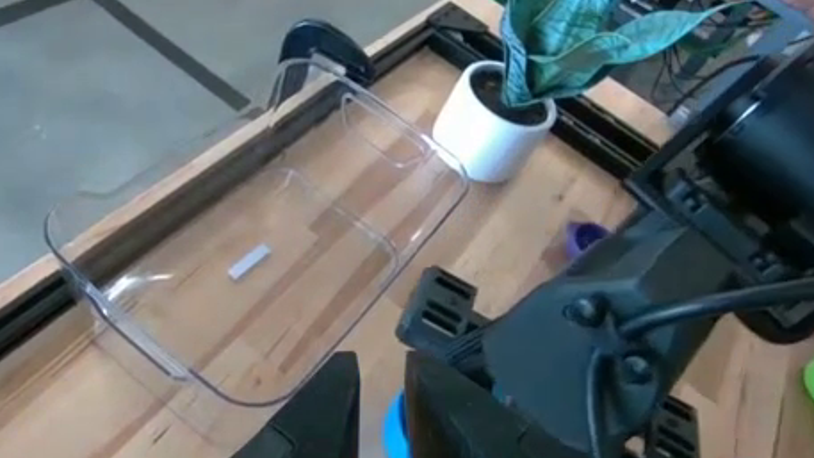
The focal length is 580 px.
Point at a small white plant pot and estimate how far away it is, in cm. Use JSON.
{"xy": [496, 118], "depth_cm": 52.9}
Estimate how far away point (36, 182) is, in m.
1.503
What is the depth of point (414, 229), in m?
0.526
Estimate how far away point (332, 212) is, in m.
0.510
